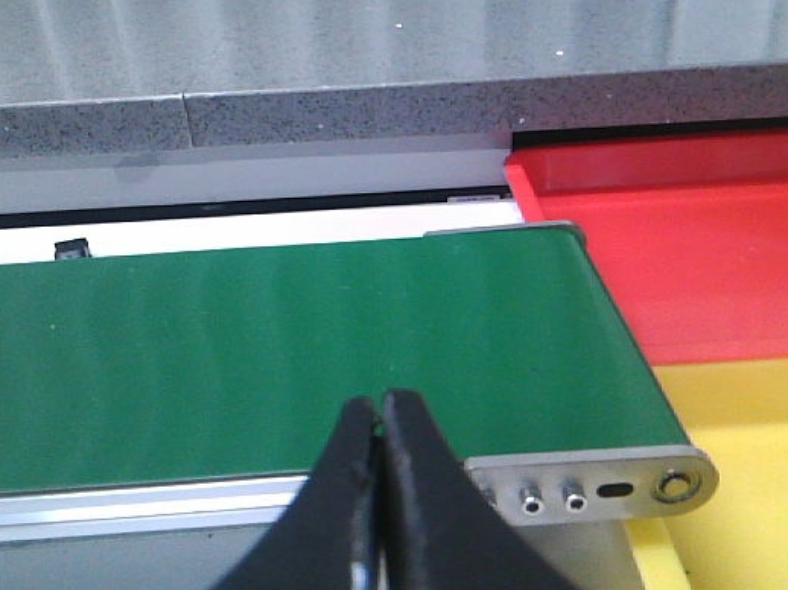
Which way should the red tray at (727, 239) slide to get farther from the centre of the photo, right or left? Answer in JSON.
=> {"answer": "right"}
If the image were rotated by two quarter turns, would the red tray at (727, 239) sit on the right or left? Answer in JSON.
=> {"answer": "left"}
